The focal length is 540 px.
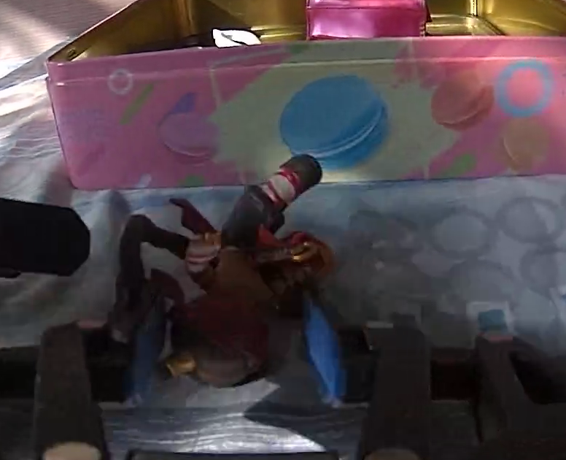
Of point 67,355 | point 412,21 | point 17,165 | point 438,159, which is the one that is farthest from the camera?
point 412,21

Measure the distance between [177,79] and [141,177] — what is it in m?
0.06

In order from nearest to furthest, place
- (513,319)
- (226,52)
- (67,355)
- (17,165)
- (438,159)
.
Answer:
(67,355)
(513,319)
(226,52)
(438,159)
(17,165)

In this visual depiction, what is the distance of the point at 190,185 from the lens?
0.871 feet

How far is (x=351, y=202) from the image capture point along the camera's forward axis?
9.49 inches

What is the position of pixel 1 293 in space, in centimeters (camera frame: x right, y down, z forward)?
(-11.2, 2.8, 19.8)

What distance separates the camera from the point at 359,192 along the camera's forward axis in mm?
249

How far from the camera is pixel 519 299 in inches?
7.01

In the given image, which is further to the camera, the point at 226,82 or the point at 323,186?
the point at 323,186

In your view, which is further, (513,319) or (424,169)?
(424,169)

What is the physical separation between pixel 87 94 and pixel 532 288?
0.21 metres

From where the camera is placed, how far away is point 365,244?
216 millimetres

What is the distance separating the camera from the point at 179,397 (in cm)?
15.5

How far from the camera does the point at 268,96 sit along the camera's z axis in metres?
0.24

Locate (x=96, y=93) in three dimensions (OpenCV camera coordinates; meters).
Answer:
(-0.089, -0.064, 0.243)

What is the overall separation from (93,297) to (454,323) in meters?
0.13

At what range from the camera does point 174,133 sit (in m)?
0.25

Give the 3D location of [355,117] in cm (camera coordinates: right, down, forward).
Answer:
(3.3, -5.0, 23.9)

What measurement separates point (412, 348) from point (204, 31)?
486mm

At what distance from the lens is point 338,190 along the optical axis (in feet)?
0.82

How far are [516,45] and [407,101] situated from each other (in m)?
0.06

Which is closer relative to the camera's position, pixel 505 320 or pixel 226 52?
pixel 505 320

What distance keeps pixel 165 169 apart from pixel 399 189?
0.371 feet
